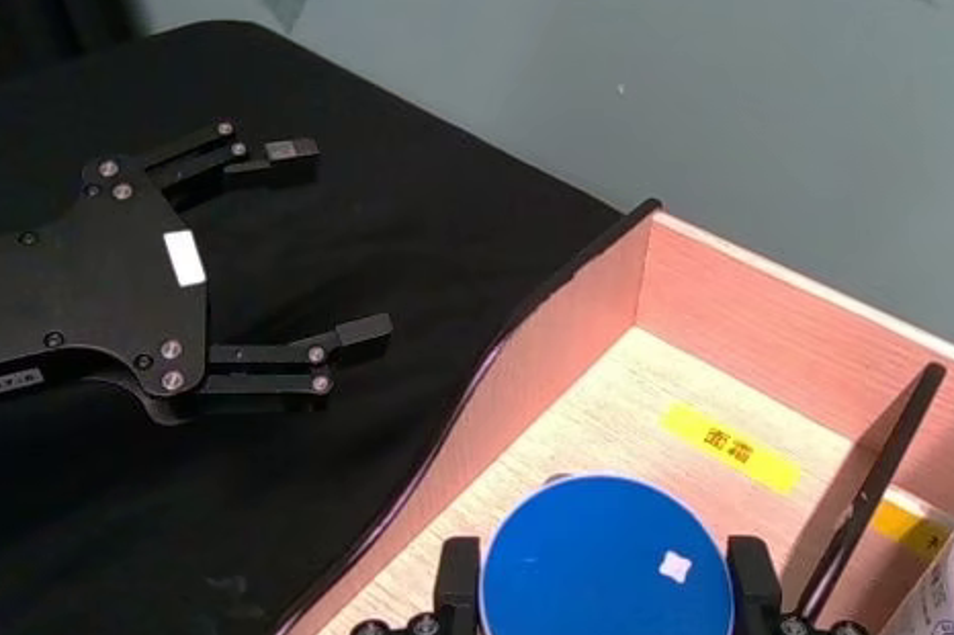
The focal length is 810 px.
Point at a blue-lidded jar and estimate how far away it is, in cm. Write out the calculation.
Pixel: (602, 601)
Edge pixels: (482, 599), (731, 599)
Span in the image = 731 - 482 = 249 px
Real span ≈ 4.7 cm
Depth = focal length * real span / span in the image = 810 * 4.7 / 249 = 15.3 cm
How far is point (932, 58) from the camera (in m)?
0.360
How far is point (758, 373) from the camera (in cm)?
29.3
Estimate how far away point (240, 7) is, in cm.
70.8
